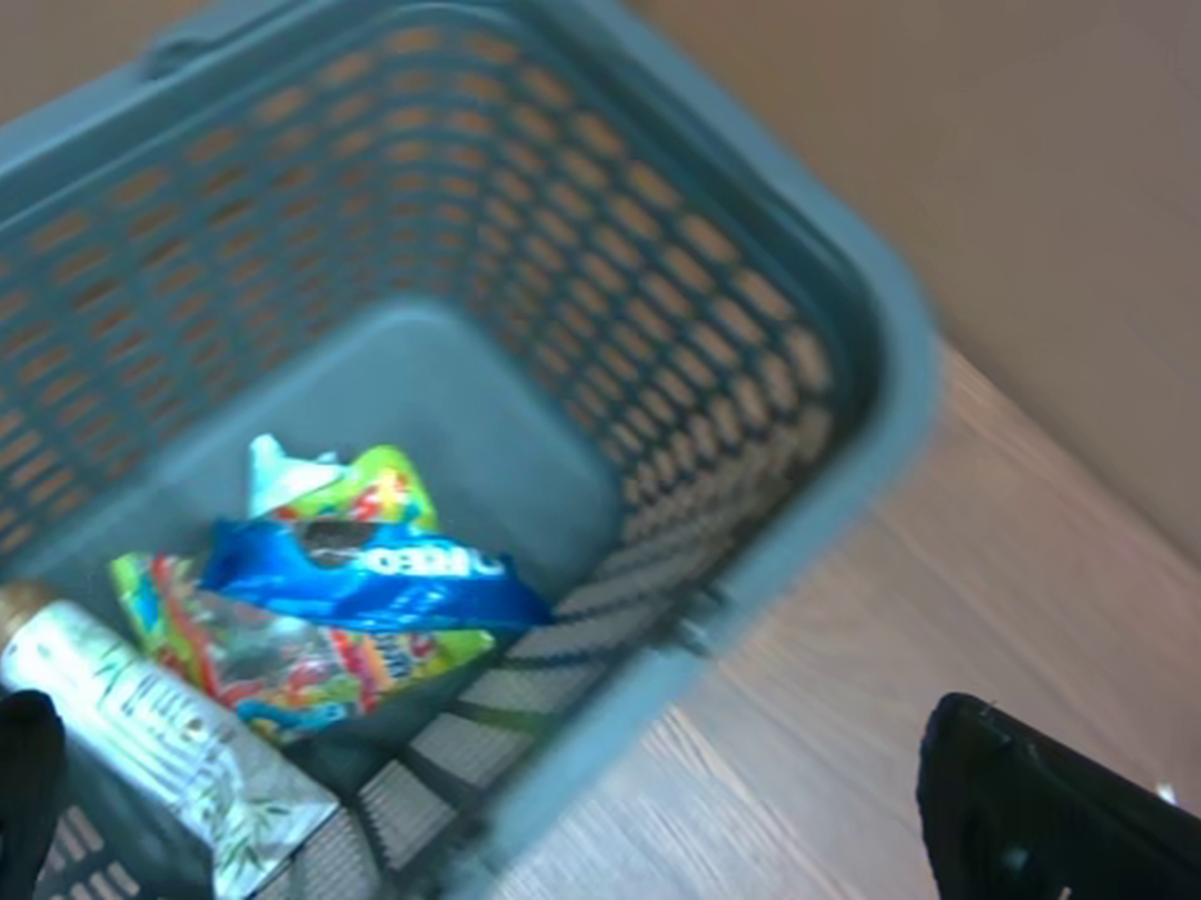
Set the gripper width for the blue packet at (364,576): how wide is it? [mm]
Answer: roughly 56 millimetres
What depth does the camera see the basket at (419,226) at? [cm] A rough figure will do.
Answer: roughly 49 centimetres
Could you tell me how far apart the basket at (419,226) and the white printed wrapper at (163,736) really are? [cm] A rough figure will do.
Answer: roughly 32 centimetres
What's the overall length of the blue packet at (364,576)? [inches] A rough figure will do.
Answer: roughly 7 inches
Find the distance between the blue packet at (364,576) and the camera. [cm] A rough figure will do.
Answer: roughly 42 centimetres
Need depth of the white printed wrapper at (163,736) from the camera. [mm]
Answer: roughly 411 millimetres
